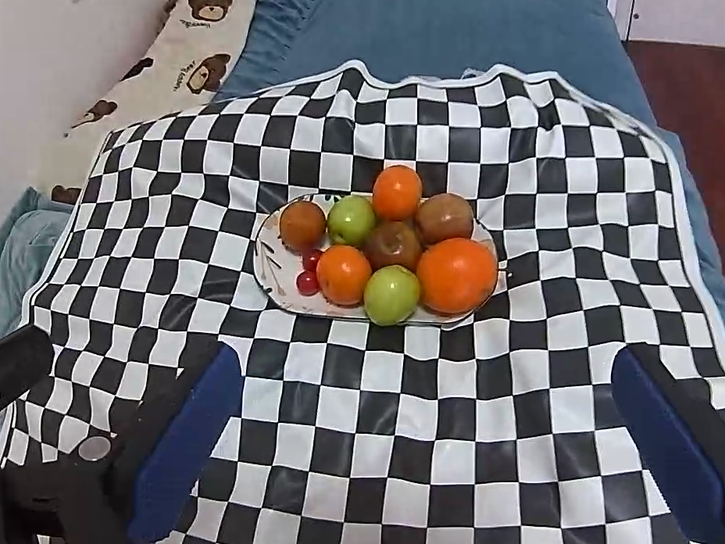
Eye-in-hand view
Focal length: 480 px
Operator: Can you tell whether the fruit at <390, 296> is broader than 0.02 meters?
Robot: yes
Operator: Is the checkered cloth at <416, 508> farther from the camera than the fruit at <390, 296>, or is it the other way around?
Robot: That's the fruit.
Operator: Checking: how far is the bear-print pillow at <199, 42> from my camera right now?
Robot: Around 1.298 meters.
